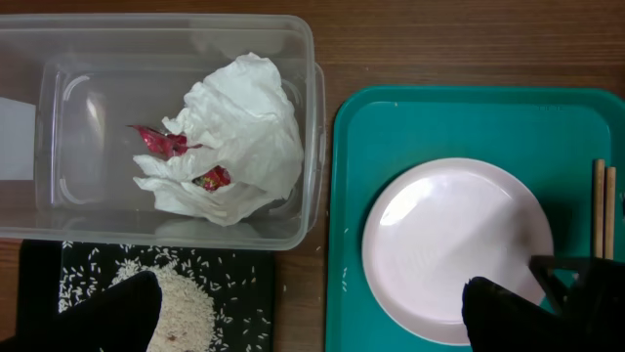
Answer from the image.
Moving straight along its axis, the tool tip reaches the level of the white napkin @ (235, 118) after 24.6 centimeters.
The axial distance from the jaws to the white plate @ (456, 228) is 20.1 centimeters.
With respect to the fingers, the white plate @ (456, 228) is located on the right.
The side of the gripper that the white napkin @ (235, 118) is on is the left.
